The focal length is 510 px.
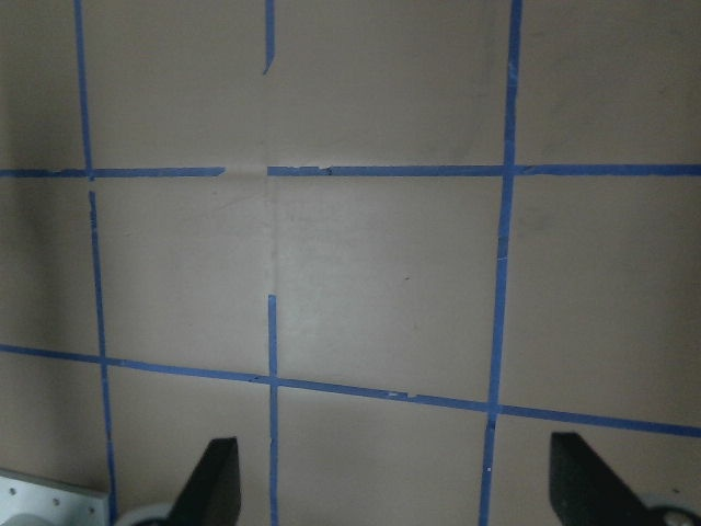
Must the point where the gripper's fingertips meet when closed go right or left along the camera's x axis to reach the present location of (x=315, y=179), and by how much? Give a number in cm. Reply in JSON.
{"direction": "left", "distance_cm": 5.1}

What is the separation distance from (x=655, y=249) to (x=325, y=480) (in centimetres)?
42.4

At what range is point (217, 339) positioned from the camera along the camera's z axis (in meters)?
0.60

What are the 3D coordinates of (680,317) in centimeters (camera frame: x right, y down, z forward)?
(29.7, 4.9, 46.0)

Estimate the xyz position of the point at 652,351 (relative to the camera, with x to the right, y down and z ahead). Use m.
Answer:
(0.278, 0.082, 0.471)

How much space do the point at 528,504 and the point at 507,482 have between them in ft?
0.10

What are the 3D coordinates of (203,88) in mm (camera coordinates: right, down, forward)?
(-164, -191, 557)

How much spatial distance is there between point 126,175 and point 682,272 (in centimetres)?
59.3

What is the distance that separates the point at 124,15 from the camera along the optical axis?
57.1cm

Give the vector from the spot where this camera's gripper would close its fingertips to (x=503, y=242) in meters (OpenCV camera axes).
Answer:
(0.134, -0.077, 0.334)

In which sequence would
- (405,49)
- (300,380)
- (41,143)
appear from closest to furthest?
(405,49), (300,380), (41,143)

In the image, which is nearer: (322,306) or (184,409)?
(322,306)

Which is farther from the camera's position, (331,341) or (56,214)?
(56,214)

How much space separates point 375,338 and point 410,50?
29.2 centimetres

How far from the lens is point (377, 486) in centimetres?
57.4

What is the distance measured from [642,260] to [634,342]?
0.08m

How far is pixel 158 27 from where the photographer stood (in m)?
0.56

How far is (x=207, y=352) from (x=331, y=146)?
286mm

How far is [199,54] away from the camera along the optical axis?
55.2 centimetres

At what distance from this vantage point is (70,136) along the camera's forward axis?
61.7 cm

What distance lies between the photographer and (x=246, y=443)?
61.4 cm

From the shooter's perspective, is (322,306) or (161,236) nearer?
(322,306)

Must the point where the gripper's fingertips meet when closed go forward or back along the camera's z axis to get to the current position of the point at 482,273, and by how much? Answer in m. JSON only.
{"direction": "forward", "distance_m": 0.344}

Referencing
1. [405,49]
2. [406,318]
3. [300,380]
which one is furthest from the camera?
[300,380]

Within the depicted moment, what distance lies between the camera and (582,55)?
449 mm

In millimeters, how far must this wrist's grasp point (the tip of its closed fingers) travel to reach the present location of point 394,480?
447

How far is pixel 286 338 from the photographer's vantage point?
1.894ft
